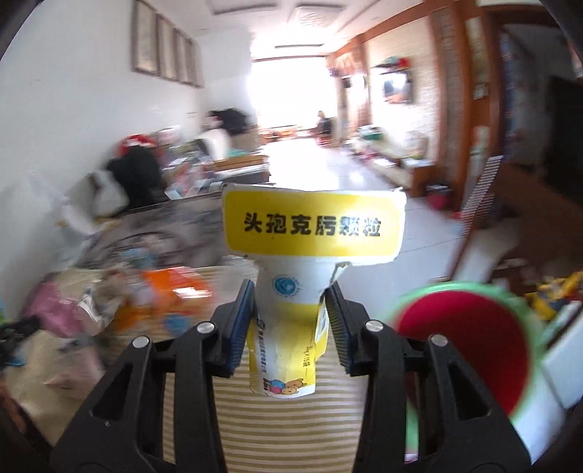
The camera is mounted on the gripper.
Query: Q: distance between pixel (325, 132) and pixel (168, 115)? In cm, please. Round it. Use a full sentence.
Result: Pixel (325, 132) and pixel (168, 115) sit about 383 cm from each other.
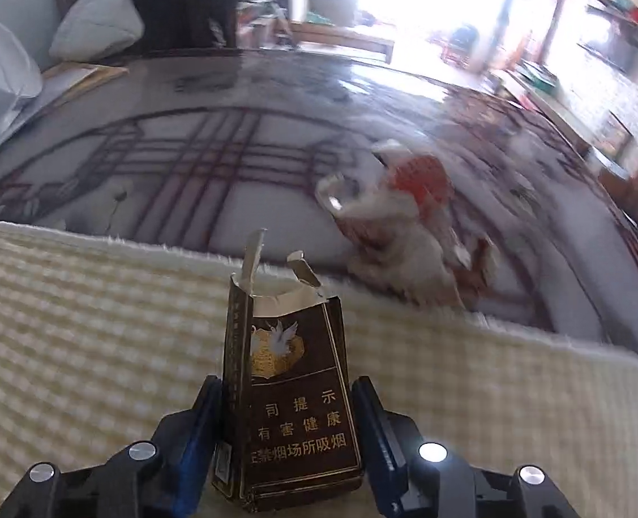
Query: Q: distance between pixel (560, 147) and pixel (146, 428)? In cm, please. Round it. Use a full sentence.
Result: Pixel (560, 147) and pixel (146, 428) sit about 58 cm from each other.
